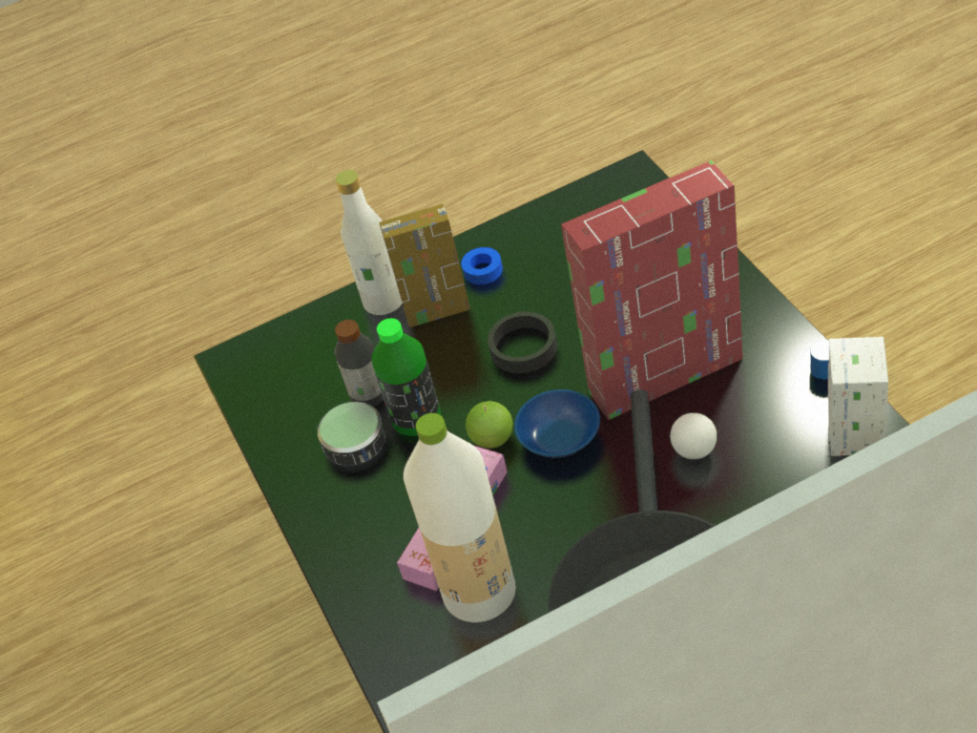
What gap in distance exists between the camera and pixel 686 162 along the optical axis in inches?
123.75

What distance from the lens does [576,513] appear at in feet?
5.95

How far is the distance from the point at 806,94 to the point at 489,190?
0.73 m

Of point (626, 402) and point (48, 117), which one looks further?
point (48, 117)

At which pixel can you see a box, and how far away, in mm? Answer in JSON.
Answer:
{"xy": [426, 264], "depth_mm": 1996}

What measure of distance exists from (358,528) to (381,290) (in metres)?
0.37

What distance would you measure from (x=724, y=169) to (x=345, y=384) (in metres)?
1.41

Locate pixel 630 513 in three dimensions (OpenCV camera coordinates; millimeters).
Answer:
(167, 174, 1743)

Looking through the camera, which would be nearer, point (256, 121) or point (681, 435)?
point (681, 435)

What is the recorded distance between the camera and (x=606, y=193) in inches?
86.33

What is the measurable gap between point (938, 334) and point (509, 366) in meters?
1.09

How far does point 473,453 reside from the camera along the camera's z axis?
1.58 metres

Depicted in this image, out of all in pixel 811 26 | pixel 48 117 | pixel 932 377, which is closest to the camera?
pixel 932 377

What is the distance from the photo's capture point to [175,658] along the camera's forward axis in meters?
2.51

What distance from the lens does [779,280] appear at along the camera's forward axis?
9.422 feet

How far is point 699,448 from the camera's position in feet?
5.91

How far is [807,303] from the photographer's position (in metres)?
2.82

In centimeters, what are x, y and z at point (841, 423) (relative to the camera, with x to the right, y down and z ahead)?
(41.9, 6.8, 176.1)
